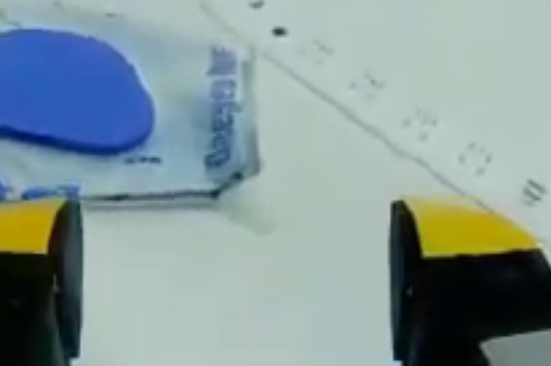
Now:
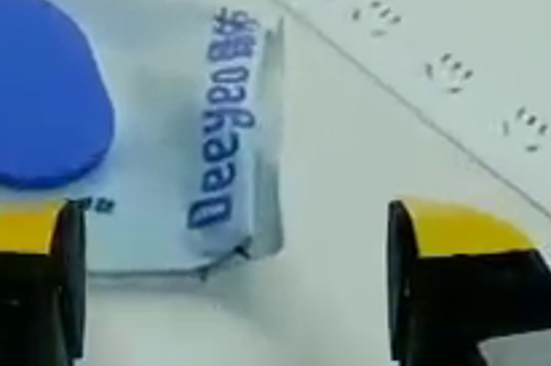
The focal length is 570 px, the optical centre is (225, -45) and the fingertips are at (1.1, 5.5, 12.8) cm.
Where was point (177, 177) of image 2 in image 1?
[196, 142]
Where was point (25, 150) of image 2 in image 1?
[98, 129]
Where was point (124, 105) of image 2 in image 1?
[160, 101]
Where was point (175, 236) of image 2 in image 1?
[197, 173]
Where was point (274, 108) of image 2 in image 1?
[251, 100]
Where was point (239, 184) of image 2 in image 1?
[234, 142]
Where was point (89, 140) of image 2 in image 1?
[139, 122]
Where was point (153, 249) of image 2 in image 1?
[184, 181]
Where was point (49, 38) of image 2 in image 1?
[106, 65]
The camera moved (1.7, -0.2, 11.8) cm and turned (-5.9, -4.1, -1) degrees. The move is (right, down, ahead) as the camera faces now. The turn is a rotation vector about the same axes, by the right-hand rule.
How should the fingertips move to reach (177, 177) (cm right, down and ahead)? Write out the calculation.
Match in image 1: (196, 142)
Lens distortion: significant, but it mostly cancels in the depth
Corrected for the turn = (196, 142) rotated by (5.9, 4.1, 1) degrees = (234, 79)
Shift in y = 79 - 177 = -98 px
Pixels from centre = 79 - (-45) = 124 px
Depth = (focal length * move down - pixels from centre * move ahead) / shift = (570 * (-0.2) - 124 * 11.8) / (-98) = (-114 - 1463.2) / (-98) = -1577.2 / (-98) = 16.1 cm
Right of the camera: about -1.4 cm
Down from the camera: about 6.6 cm
Offset = (right, down, depth) - fingertips = (-1.4, 6.6, 16.1) - (1.1, 5.5, 12.8) = (-2.5, 1.1, 3.3) cm
If I closed now, would that point be between the fingertips? no
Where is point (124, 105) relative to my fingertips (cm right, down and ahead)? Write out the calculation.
Match in image 1: (160, 101)
Lens distortion: small
Corrected for the turn = (160, 101) rotated by (5.9, 4.1, 1) degrees = (200, 38)
Shift in x = 200 - 124 = 76 px
Pixels from centre = 200 - 225 = -25 px
Depth = (focal length * move right - pixels from centre * move ahead) / shift = (570 * 1.7 - (-25) * 11.8) / 76 = (969 - (-295)) / 76 = 1264 / 76 = 16.6 cm
Right of the camera: about -3.1 cm
Down from the camera: about 4.5 cm
Offset = (right, down, depth) - fingertips = (-3.1, 4.5, 16.6) - (1.1, 5.5, 12.8) = (-4.2, -1.0, 3.8) cm
If I closed now, would that point be between the fingertips? no
